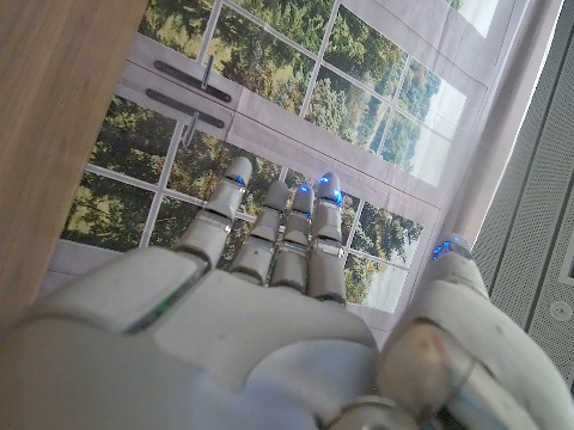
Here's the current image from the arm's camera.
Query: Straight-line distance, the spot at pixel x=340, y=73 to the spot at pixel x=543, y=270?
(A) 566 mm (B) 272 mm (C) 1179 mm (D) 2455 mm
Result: (C) 1179 mm
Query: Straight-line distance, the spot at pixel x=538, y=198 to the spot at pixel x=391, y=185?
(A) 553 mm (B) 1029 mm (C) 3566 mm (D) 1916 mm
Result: (B) 1029 mm
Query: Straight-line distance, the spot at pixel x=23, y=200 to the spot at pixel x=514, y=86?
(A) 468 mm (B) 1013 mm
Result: (B) 1013 mm
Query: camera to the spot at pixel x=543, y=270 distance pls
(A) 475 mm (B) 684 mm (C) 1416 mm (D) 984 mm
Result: (D) 984 mm
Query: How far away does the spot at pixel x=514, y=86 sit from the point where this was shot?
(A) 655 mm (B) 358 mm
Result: (A) 655 mm
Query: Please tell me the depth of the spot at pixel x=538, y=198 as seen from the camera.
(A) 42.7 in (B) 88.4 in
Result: (A) 42.7 in
